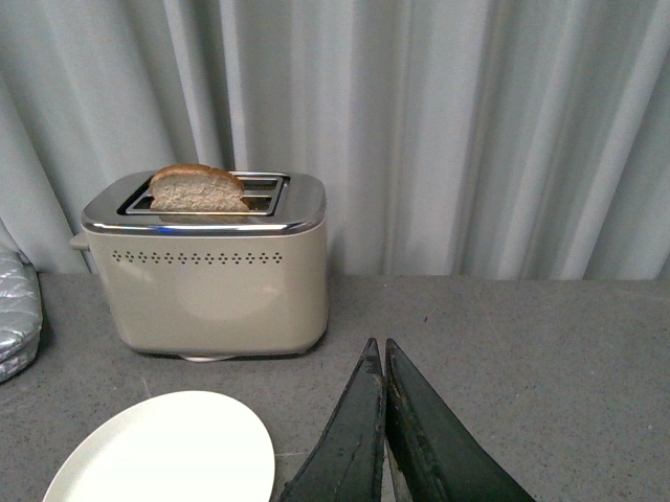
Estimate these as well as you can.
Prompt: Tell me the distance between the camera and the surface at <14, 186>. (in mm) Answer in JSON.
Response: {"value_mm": 571}

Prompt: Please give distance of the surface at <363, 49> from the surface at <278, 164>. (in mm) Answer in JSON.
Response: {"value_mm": 202}

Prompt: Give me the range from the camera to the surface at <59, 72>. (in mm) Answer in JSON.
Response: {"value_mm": 526}

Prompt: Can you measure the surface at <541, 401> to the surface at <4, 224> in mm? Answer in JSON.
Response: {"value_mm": 749}

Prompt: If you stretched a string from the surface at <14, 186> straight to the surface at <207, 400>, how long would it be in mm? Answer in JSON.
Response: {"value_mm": 425}

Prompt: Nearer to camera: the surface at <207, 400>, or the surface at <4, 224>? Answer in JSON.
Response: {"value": "surface at <207, 400>"}

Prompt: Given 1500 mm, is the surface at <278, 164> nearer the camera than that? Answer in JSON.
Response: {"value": true}

